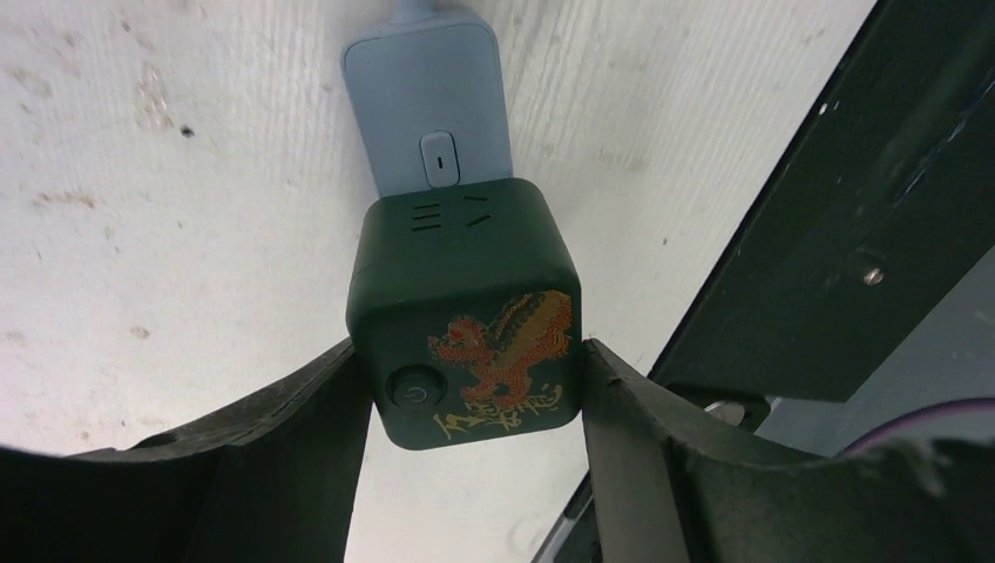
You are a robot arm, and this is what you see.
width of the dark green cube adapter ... 5.6 cm
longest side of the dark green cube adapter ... 7.9 cm
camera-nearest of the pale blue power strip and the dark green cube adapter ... the dark green cube adapter
